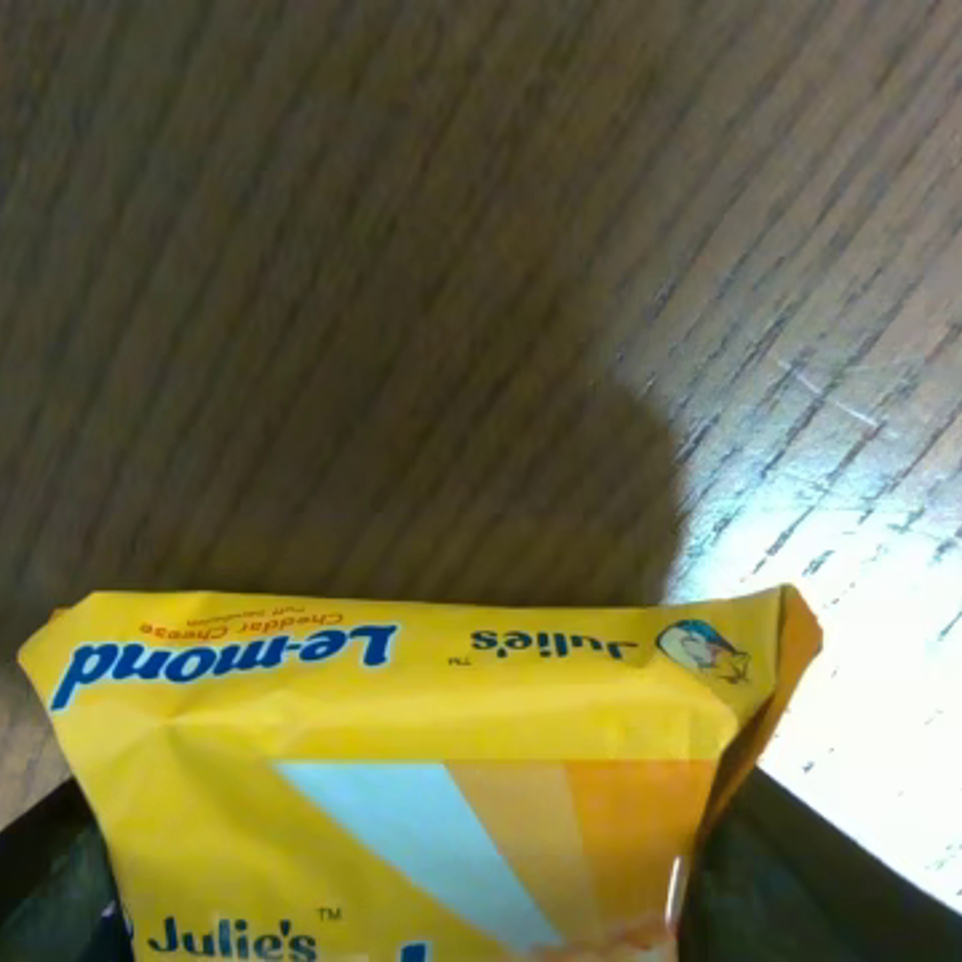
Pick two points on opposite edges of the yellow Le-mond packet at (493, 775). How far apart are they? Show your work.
True size ~ 5.7 cm
Edge pixels: (79, 779), (745, 773)
Size in pixels = sqrt((745 - 79)**2 + (779 - 773)**2) = 666 px
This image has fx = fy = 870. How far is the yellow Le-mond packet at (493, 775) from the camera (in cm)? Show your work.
Distance from the camera = focal length * true size / size in pixels = 870 * 5.7 / 666 = 7.4 cm
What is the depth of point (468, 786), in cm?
7.1
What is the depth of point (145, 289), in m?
0.08
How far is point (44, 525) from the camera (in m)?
0.09
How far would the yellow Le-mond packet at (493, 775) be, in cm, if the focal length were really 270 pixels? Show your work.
Distance from the camera = focal length * true size / size in pixels = 270 * 5.7 / 666 = 2.3 cm
